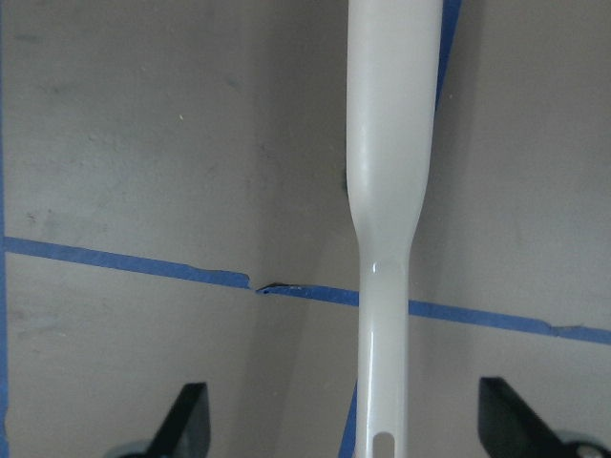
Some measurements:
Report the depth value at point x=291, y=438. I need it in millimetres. ~307 millimetres.
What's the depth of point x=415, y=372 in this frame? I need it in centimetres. ~29.0 centimetres.
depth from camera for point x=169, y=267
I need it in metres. ~0.271 metres.
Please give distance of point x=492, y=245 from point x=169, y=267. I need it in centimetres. ~19.5 centimetres.
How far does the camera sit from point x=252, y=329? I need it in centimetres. ~28.3 centimetres.
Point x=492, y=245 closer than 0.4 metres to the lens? Yes.
